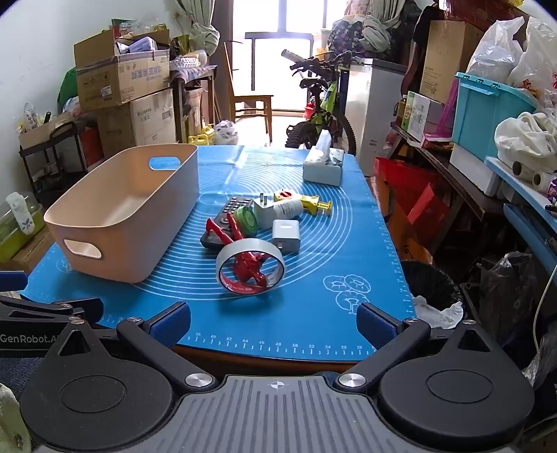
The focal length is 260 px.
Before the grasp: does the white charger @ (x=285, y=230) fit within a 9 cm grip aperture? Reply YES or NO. YES
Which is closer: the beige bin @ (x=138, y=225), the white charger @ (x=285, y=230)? The beige bin
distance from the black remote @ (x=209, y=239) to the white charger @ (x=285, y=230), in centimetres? 12.0 cm
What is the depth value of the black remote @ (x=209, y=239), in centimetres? 39.6 cm
